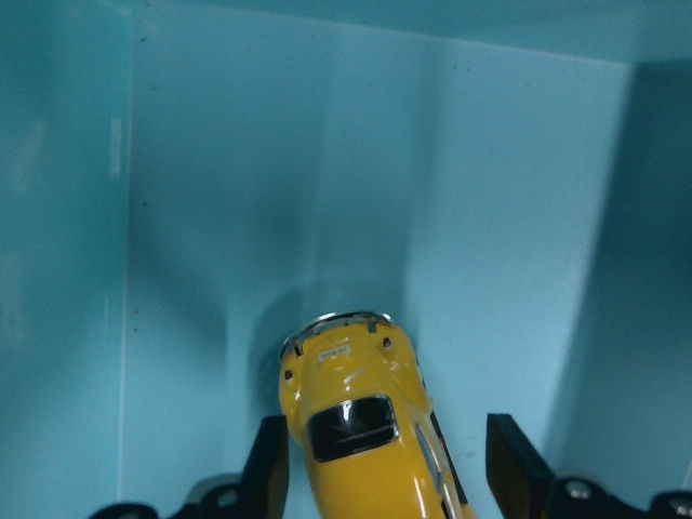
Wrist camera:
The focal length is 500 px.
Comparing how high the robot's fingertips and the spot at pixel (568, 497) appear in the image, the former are higher.
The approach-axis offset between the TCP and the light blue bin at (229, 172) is 1.7cm.
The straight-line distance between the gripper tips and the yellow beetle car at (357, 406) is 1.9cm.
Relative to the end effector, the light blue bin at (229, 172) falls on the left.
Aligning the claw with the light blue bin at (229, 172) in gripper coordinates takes 5.2cm left and 8.7cm up.
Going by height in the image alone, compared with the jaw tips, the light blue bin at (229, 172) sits higher.
